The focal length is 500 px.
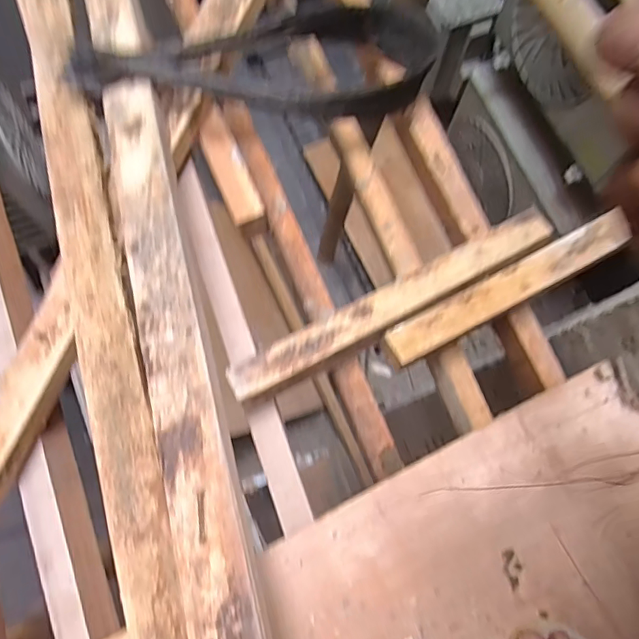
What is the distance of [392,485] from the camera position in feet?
1.636

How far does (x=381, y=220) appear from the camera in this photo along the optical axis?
24.60 inches

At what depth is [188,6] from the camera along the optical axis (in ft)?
2.230

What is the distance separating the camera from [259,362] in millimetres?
495

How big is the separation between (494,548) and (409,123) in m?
0.506

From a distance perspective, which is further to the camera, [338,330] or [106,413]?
[338,330]

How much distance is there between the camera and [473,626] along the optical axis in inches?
18.51

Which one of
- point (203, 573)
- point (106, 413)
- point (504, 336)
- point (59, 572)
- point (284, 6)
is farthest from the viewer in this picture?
point (284, 6)

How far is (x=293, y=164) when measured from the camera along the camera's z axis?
2.416 m

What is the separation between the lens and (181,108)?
1.981 feet

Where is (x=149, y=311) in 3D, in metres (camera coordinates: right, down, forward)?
(-0.160, -0.008, 0.470)

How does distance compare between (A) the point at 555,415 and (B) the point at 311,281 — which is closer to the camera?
(A) the point at 555,415

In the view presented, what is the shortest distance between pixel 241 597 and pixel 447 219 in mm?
479

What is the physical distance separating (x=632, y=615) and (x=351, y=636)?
0.263m

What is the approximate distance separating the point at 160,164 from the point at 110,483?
317mm

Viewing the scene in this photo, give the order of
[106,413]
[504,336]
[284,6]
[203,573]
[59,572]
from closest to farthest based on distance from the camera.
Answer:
[203,573] → [106,413] → [59,572] → [504,336] → [284,6]

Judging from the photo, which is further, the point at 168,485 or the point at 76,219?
the point at 76,219

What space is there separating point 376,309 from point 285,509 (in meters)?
0.225

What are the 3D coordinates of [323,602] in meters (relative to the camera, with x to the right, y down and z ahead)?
(0.004, 0.270, 0.479)

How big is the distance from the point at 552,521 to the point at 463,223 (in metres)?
0.339

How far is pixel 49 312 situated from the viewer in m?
0.517

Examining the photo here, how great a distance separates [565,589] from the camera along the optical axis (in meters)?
0.474

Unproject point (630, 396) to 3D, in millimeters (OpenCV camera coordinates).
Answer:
(301, 74, 484)
